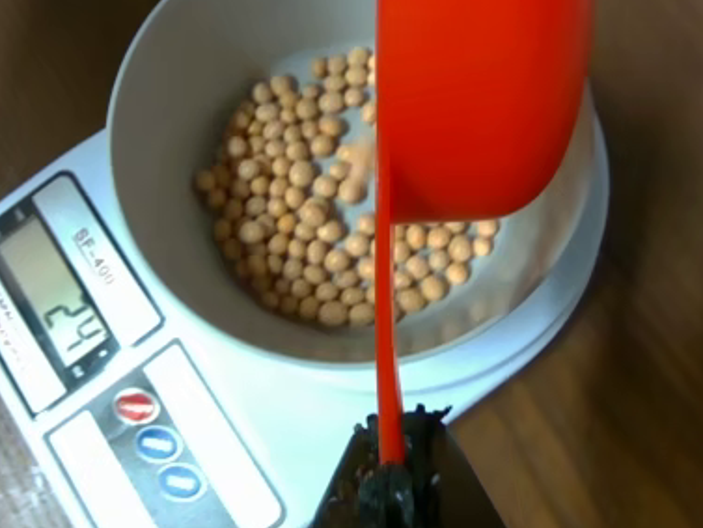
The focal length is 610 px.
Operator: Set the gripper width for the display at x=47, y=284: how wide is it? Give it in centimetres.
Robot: 1.8
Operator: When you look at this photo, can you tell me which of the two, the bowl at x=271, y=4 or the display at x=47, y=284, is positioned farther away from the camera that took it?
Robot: display
